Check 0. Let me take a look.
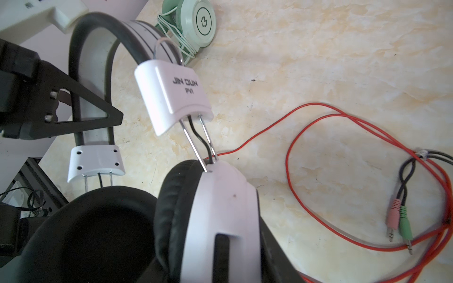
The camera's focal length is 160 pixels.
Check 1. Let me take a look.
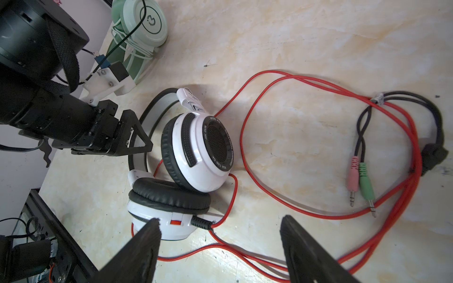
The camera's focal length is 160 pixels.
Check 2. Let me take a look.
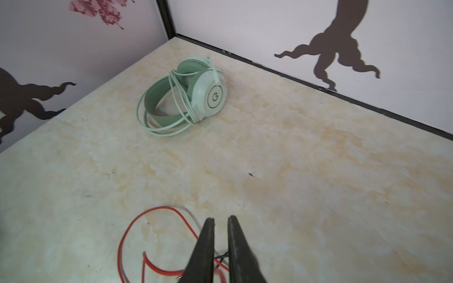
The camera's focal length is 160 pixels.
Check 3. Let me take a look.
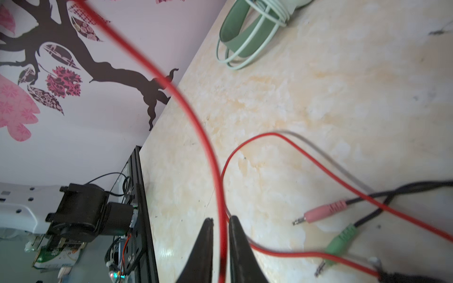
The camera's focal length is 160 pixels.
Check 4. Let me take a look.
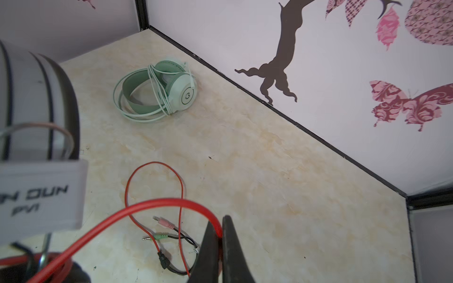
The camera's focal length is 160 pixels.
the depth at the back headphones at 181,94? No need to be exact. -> 0.43 meters
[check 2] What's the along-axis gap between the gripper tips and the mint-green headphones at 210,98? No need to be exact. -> 0.29 meters
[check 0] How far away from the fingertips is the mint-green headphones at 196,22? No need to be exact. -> 0.39 meters
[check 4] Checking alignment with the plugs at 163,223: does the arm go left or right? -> left
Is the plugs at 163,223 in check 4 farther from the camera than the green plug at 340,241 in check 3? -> yes
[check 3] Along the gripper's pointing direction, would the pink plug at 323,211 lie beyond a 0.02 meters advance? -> yes
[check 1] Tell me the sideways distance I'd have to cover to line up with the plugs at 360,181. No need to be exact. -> right: 0.14 meters
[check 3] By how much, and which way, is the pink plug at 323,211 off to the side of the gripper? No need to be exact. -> right: 0.09 meters
